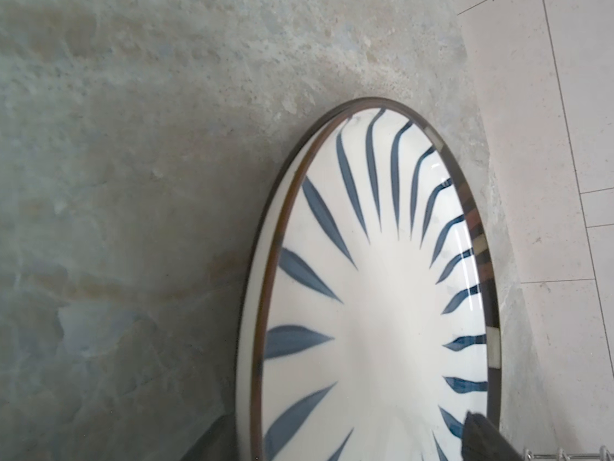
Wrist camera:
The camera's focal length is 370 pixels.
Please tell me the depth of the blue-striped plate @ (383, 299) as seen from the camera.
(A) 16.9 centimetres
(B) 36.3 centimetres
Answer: A
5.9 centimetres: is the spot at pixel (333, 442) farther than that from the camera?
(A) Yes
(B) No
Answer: A
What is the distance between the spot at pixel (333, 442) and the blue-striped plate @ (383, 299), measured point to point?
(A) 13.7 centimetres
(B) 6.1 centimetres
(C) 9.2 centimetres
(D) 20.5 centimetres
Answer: B
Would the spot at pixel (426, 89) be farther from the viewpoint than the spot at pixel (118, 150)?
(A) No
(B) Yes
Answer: B
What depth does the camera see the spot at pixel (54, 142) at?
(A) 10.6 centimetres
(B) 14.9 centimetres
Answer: A
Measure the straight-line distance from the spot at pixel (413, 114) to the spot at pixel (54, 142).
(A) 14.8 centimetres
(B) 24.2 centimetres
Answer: A
